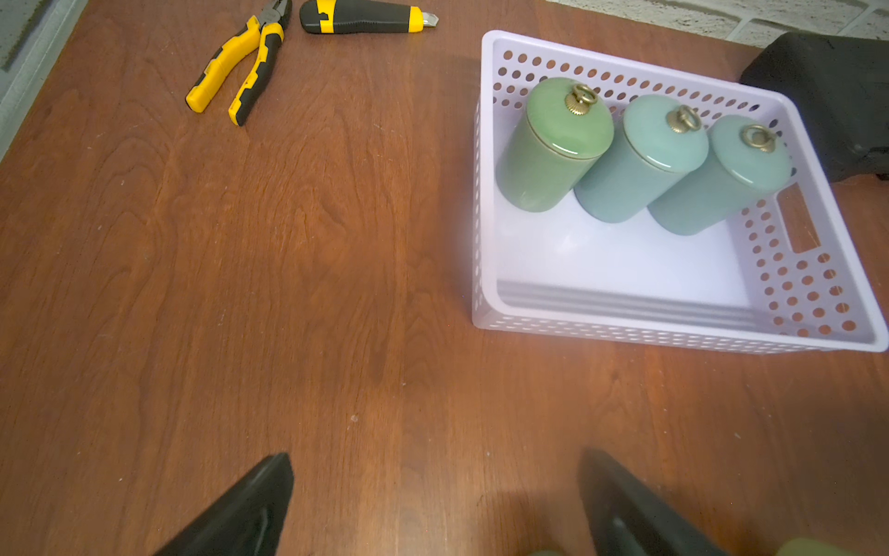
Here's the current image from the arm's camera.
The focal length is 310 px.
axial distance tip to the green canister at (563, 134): 22 cm
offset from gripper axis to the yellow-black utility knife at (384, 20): 6 cm left, 18 cm up
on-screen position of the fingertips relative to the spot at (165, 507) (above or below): above
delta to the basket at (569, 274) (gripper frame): 13 cm right, 5 cm down, 22 cm forward
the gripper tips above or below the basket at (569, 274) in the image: below
